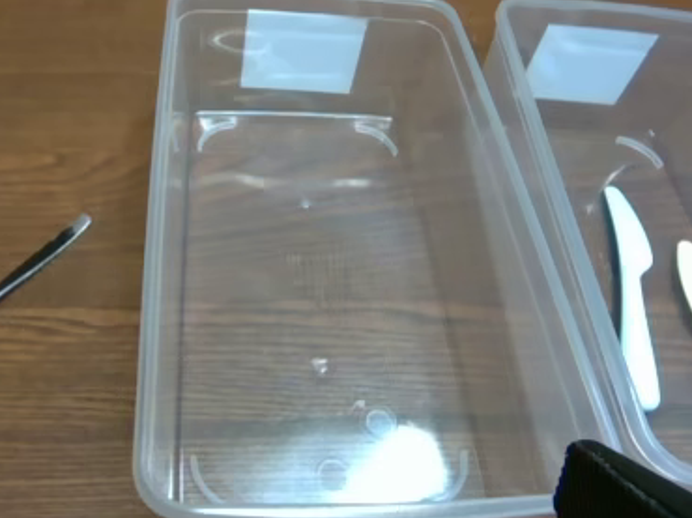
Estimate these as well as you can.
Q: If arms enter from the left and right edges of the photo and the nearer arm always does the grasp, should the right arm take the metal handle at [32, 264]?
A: no
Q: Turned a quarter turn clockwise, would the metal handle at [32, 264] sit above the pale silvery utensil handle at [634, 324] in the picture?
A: yes
